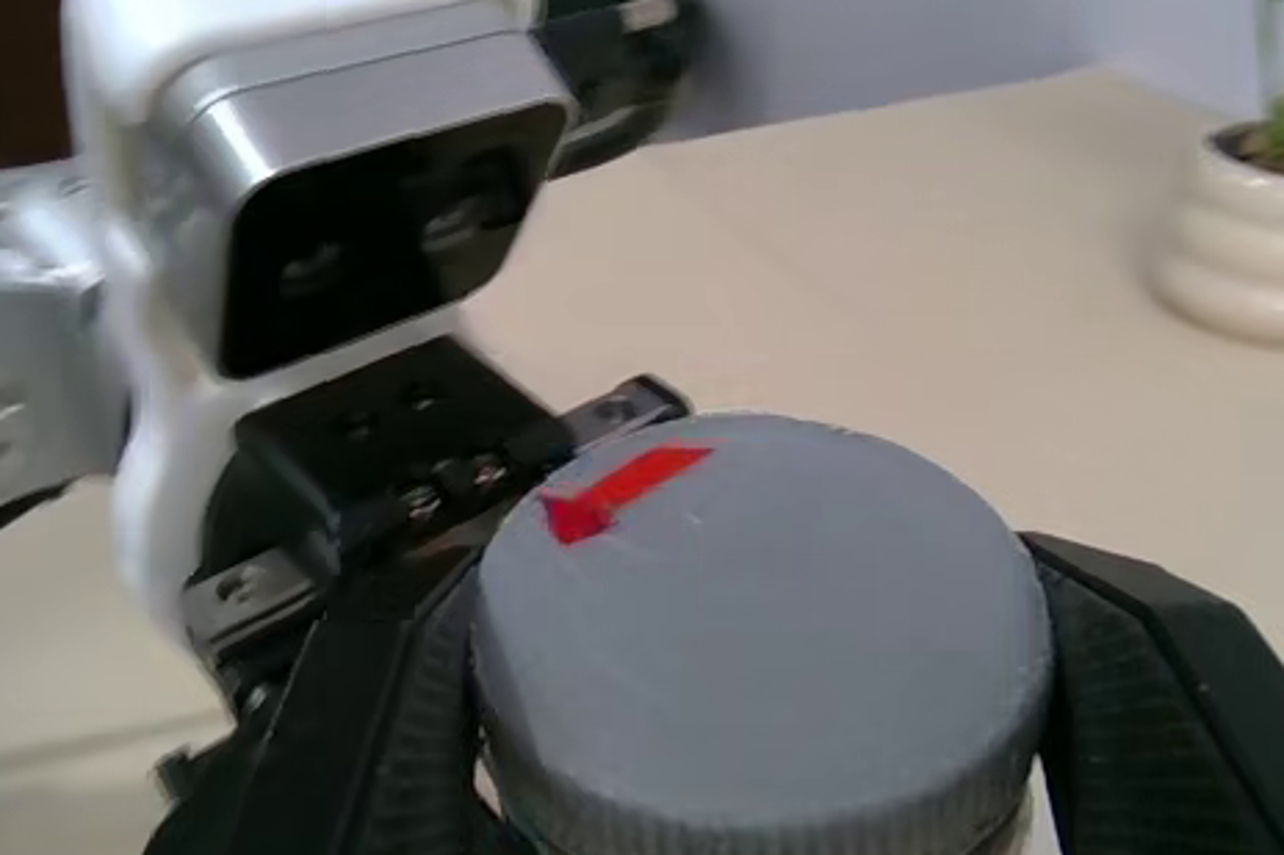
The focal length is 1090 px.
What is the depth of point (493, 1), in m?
0.120
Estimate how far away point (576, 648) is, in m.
0.086
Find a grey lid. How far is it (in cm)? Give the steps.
Location: (765, 695)
Edge pixels: (477, 662), (1050, 662)
Apparent size = 1050 - 477 = 573 px
Actual size ≈ 4.5 cm
Distance = focal length * actual size / apparent size = 1090 * 4.5 / 573 = 8.6 cm
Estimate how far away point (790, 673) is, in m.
0.082
